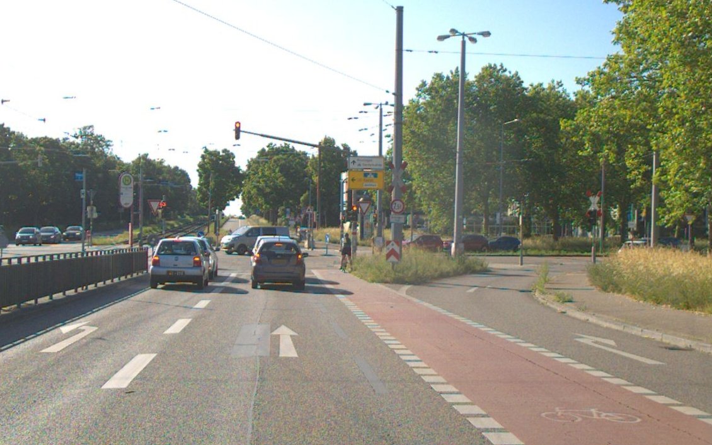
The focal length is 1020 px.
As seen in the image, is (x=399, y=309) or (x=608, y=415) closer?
(x=608, y=415)

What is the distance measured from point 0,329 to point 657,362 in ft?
33.1

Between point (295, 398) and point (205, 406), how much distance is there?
99 centimetres

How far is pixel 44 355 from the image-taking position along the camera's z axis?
514 inches

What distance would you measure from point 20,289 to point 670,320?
12.7m

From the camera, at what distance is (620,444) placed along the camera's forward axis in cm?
813

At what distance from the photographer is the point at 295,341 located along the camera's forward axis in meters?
15.7

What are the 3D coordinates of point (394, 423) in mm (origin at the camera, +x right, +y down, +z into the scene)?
(329, 1653, 8782)

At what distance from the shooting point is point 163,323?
18.3m

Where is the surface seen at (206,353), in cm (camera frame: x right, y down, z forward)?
(-201, 168, 1354)

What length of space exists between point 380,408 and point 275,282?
2200 centimetres

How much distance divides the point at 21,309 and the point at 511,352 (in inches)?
381

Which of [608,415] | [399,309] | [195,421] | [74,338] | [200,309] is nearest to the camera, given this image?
[195,421]

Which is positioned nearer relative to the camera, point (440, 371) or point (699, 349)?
point (440, 371)

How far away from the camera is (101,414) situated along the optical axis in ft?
28.9

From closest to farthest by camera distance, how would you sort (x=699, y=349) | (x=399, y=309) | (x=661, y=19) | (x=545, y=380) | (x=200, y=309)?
1. (x=545, y=380)
2. (x=699, y=349)
3. (x=200, y=309)
4. (x=399, y=309)
5. (x=661, y=19)

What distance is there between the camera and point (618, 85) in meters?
45.9

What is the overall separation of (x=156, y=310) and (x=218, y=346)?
7.27m

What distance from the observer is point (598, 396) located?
1067 centimetres

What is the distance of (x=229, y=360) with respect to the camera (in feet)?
42.4

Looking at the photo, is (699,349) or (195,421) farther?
(699,349)

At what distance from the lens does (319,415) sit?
29.7ft

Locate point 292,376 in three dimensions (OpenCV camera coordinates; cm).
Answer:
(-73, 168, 1158)
